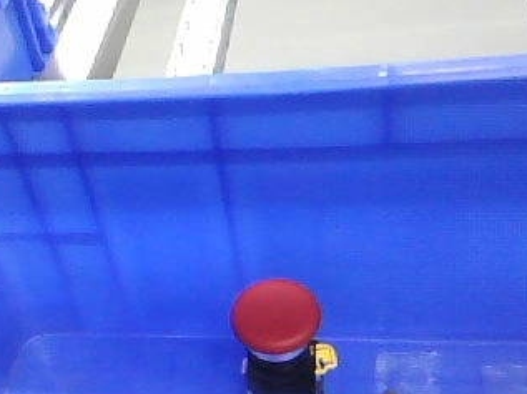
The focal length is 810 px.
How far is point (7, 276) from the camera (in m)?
0.41
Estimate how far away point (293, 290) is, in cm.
34.4
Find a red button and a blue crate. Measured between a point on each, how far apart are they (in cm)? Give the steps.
Red button: pixel (275, 316), depth ≈ 33.7 cm
Blue crate: pixel (27, 258), depth ≈ 40.5 cm
Gap in the image plane ≈ 11.7 cm
Depth gap = 40.5 - 33.7 = 6.8 cm
Straight-line distance = √(gap in the image plane² + depth gap²) = √(11.7² + 6.8²) = 13.5 cm
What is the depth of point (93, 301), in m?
0.42
